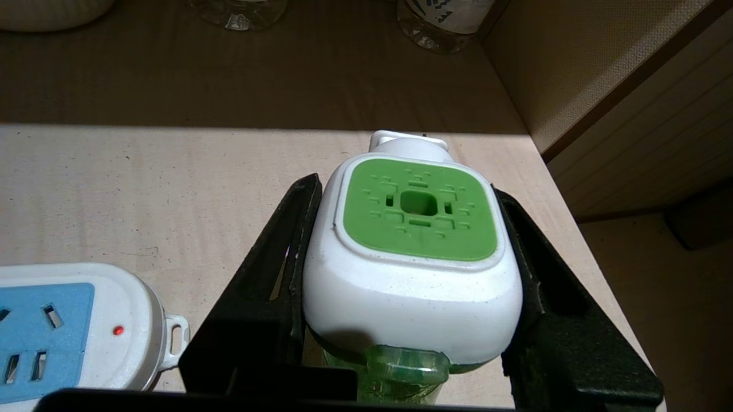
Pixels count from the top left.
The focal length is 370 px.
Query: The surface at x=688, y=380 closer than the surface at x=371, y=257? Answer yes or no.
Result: no
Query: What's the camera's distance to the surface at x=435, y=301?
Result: roughly 2.9 inches
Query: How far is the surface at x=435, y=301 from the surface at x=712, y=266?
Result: roughly 73.4 inches
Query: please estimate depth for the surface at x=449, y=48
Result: roughly 11.9 inches
